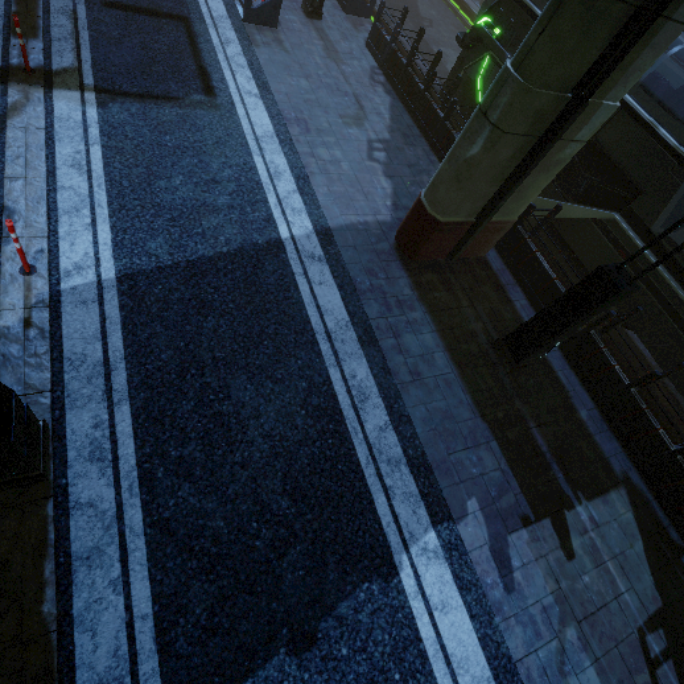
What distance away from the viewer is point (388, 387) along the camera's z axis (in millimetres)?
6843

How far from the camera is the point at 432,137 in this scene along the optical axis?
11.0 metres

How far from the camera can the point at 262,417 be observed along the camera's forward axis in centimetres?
587

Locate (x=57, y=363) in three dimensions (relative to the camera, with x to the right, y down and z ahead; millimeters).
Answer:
(-3646, 265, 5312)

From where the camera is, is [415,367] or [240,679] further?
[415,367]

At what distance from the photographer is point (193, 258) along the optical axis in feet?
22.2

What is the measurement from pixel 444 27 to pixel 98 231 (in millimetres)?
20493

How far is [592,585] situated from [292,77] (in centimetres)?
1221

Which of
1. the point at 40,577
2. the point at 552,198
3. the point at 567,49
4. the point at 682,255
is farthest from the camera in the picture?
the point at 552,198

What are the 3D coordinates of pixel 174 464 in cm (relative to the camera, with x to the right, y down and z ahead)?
(-206, 148, 521)

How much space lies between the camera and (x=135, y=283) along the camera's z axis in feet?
20.3

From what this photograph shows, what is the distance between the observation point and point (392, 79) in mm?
12064

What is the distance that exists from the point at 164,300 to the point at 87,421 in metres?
2.00

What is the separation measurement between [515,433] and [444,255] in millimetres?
3661

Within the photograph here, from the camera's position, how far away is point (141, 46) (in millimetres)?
9115

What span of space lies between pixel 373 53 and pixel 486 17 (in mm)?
3551

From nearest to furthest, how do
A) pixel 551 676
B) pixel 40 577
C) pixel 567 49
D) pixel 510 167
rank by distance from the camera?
pixel 40 577 → pixel 567 49 → pixel 551 676 → pixel 510 167

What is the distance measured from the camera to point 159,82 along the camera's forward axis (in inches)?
342

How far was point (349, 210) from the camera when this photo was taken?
28.5ft

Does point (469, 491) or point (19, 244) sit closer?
point (19, 244)

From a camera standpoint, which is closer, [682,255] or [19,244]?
[19,244]

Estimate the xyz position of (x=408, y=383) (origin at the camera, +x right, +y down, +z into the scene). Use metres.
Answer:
(1.08, 0.66, 7.02)

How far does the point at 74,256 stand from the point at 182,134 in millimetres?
3662
